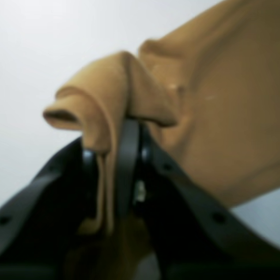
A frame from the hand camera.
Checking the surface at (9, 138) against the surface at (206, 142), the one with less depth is the surface at (9, 138).
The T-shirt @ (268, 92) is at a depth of 16.8 centimeters.
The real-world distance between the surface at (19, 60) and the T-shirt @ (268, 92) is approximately 15.6 centimeters.
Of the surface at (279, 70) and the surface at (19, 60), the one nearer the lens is the surface at (19, 60).
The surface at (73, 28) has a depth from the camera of 12.4 centimeters.
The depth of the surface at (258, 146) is 17.6 centimeters.
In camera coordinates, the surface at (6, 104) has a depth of 13.1 centimeters.
